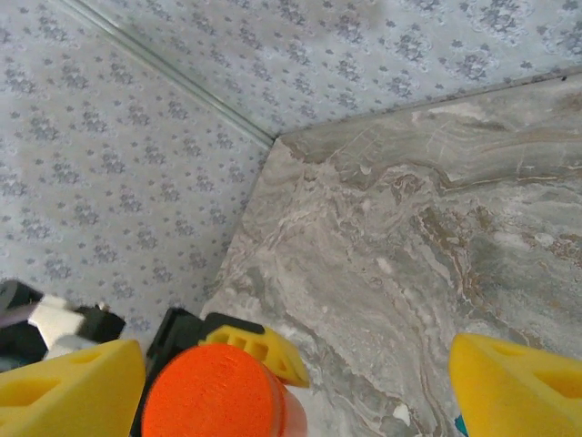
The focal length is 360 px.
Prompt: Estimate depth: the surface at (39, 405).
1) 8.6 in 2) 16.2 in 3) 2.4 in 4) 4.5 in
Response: 3

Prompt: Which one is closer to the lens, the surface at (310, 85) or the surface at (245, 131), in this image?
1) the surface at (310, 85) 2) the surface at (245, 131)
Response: 1

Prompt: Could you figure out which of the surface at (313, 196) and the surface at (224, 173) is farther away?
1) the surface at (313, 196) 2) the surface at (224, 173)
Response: 2

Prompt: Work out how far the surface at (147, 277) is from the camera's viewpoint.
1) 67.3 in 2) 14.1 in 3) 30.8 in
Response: 3

